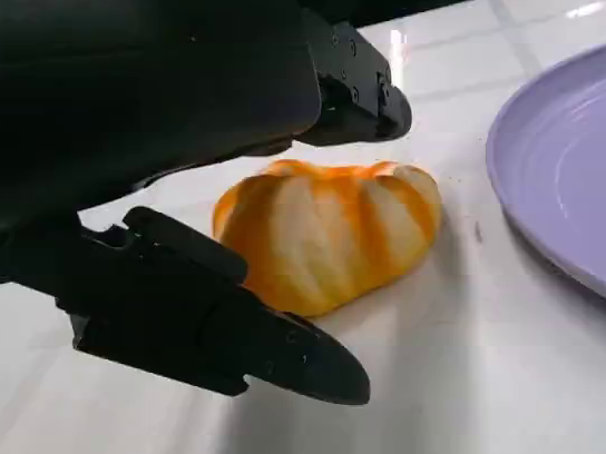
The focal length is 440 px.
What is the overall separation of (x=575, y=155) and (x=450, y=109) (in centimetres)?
9.8

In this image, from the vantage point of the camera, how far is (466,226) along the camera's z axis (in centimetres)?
20.4

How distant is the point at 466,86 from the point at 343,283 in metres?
0.201

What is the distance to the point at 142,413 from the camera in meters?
0.185

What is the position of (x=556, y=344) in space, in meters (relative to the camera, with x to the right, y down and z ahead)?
(0.089, 0.042, 0.147)

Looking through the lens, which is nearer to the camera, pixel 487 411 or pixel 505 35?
pixel 487 411

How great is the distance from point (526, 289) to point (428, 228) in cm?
4.7

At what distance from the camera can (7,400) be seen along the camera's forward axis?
0.218 metres

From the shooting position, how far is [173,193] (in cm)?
32.1

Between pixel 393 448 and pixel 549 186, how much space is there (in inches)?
5.41

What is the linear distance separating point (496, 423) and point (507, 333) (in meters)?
0.035

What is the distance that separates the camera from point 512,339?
154mm

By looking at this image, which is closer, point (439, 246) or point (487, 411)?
point (487, 411)

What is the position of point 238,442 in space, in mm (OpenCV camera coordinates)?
(-24, 80, 161)

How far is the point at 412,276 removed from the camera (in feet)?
0.629

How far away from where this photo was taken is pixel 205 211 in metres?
0.288

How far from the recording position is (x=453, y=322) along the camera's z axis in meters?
0.168

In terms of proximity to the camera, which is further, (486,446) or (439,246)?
(439,246)

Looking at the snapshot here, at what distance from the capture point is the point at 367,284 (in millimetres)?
182

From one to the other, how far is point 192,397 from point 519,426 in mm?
125

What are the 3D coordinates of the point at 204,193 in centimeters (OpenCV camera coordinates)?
(-6.7, -2.3, 30.7)

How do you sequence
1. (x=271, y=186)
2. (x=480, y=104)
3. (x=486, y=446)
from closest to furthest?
1. (x=486, y=446)
2. (x=271, y=186)
3. (x=480, y=104)

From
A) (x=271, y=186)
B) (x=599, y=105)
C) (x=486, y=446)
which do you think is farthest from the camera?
(x=599, y=105)
